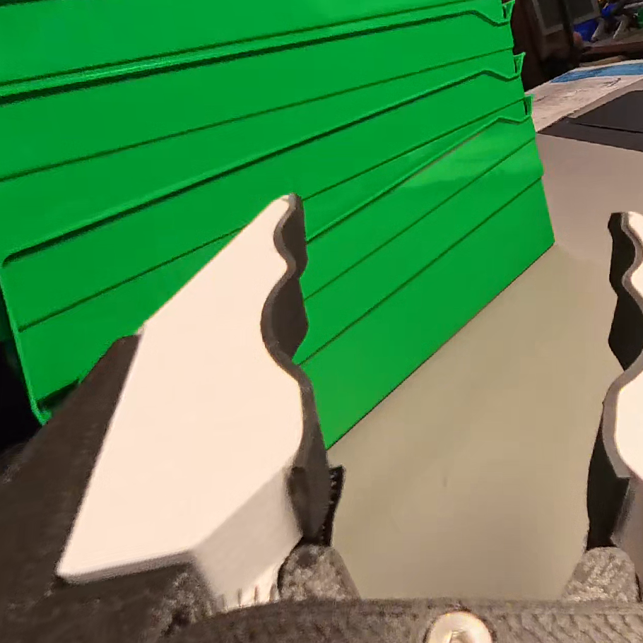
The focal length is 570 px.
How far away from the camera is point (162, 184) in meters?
0.232

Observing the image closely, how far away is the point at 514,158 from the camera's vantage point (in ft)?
1.063

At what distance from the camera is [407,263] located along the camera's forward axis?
0.298 metres

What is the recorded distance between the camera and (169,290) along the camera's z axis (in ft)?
0.795

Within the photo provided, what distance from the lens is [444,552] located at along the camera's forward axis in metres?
0.211

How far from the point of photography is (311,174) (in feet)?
0.856

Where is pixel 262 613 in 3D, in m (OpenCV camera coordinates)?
(-0.004, 0.026, 0.059)

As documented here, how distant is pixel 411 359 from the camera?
31.4cm

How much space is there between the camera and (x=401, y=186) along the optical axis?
28.6 cm

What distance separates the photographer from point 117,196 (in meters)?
0.227
